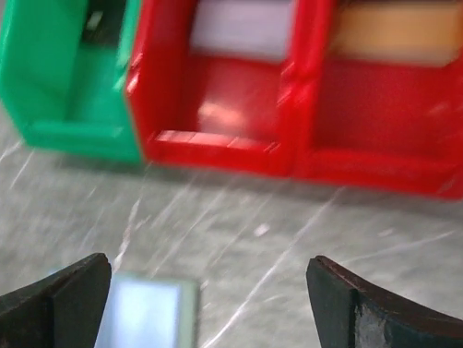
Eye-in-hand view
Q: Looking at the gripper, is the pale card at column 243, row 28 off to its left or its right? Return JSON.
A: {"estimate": "right"}
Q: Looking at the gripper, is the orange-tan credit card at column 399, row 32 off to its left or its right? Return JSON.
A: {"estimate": "right"}
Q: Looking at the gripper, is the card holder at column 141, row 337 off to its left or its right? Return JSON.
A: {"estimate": "left"}
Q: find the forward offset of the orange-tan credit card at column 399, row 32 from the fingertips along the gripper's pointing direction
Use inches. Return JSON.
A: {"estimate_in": 8.3}
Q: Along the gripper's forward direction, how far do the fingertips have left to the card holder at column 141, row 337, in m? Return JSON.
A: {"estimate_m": 0.037}
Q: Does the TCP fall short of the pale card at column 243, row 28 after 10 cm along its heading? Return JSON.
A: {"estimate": true}
